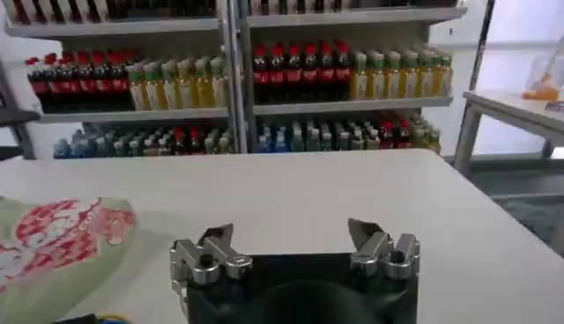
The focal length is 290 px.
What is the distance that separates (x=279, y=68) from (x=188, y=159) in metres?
0.783

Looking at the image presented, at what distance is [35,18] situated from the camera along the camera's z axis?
1.193 meters

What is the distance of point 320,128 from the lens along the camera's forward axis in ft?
4.752

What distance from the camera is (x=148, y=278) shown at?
31.4 cm

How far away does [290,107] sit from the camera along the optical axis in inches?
49.99

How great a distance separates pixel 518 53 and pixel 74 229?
7.867 feet

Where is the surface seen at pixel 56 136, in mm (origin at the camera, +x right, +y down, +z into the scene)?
(-1579, -220, 1993)

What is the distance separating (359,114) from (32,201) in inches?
53.34

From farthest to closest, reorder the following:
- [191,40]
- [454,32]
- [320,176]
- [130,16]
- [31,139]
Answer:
[31,139], [454,32], [191,40], [130,16], [320,176]

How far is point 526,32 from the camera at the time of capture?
5.801 ft

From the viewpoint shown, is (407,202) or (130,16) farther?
(130,16)

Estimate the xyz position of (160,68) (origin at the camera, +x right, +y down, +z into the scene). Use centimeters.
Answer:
(-55.8, -44.5, 129.8)

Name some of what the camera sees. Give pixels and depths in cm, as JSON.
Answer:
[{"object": "shirt", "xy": [55, 246], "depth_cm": 29.8}]

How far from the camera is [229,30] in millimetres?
1084

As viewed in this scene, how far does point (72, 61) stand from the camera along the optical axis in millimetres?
1264

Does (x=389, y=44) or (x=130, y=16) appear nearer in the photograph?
(x=130, y=16)

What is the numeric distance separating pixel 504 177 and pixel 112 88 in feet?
8.140

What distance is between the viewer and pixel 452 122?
72.65 inches
